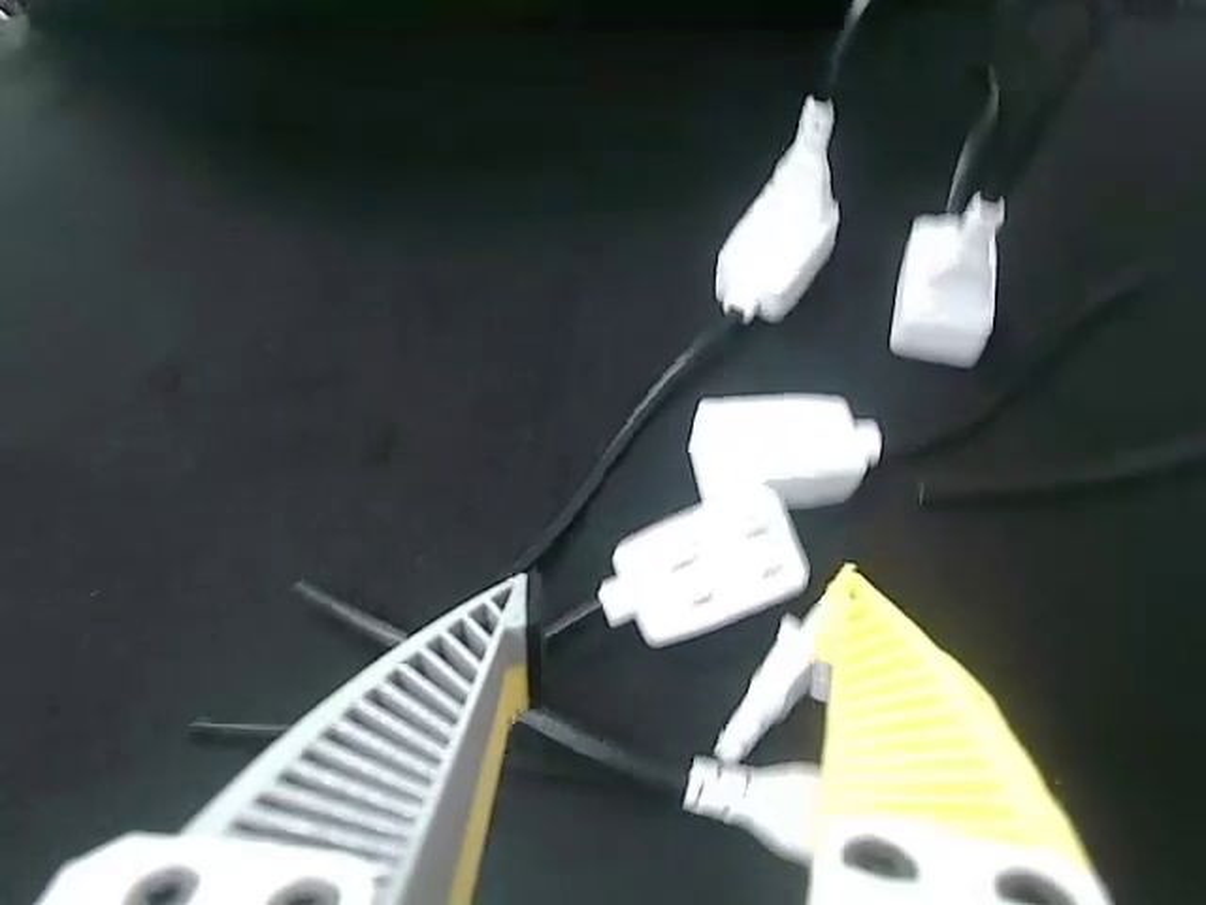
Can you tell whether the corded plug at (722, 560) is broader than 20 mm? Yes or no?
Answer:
yes
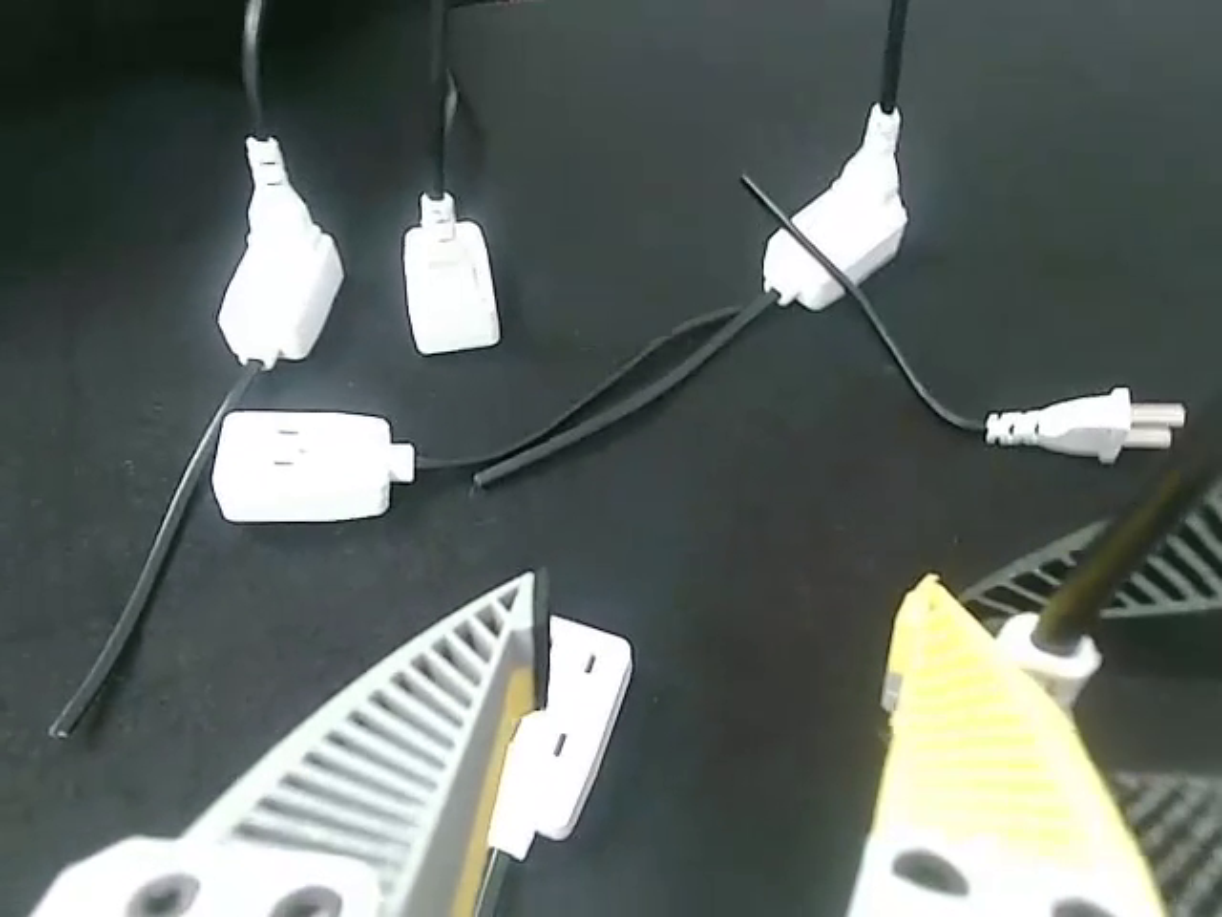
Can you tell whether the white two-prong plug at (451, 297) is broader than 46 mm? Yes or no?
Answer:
no
